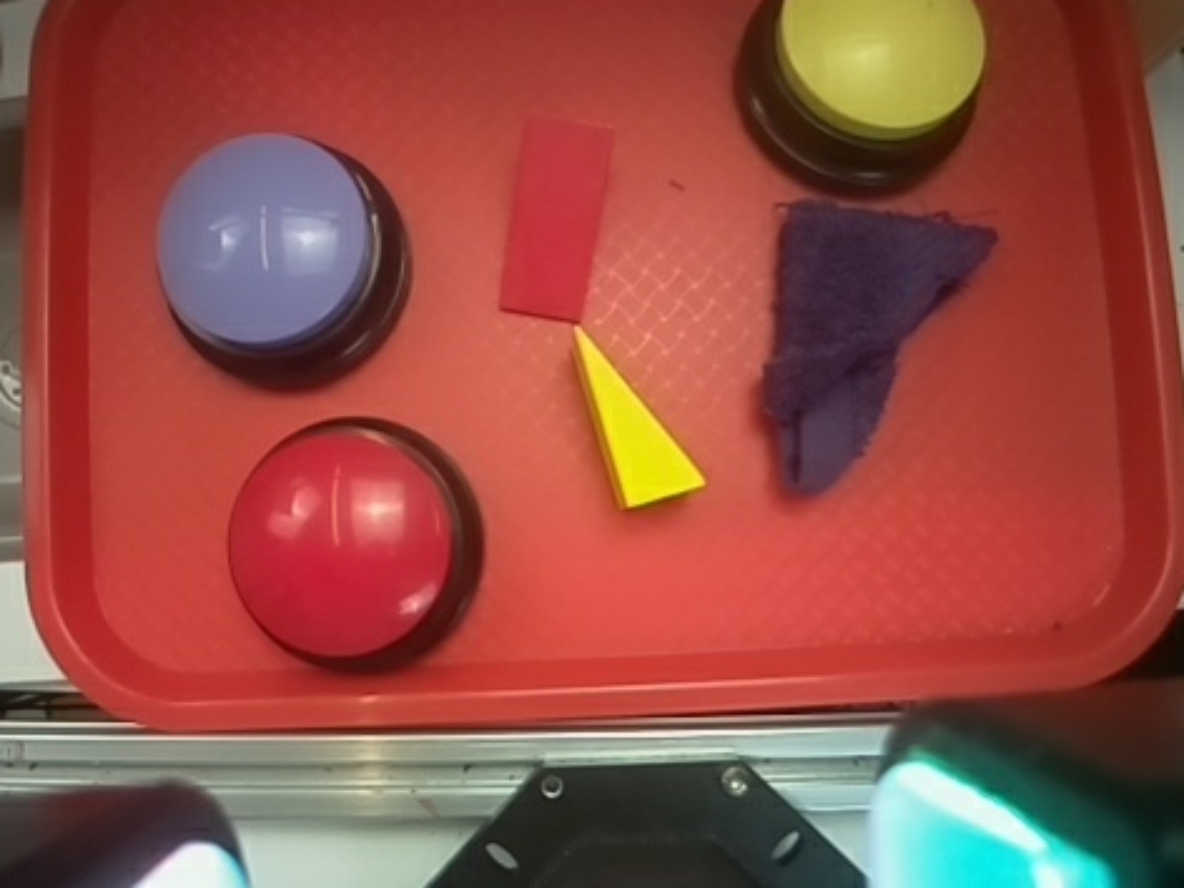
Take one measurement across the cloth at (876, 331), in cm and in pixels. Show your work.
Real size ≈ 8.5 cm
Opposite edges: (864, 449), (890, 212)
Size in the image = √((890 - 864)² + (449 - 212)²) = 238 px
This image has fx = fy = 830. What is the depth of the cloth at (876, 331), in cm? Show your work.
Distance = focal length × real size / size in the image = 830 × 8.5 / 238 = 29.6 cm
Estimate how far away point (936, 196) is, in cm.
30.0
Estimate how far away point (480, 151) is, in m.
0.296
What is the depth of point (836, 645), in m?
0.294
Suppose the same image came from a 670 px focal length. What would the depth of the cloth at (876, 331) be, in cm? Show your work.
Distance = focal length × real size / size in the image = 670 × 8.5 / 238 = 23.9 cm
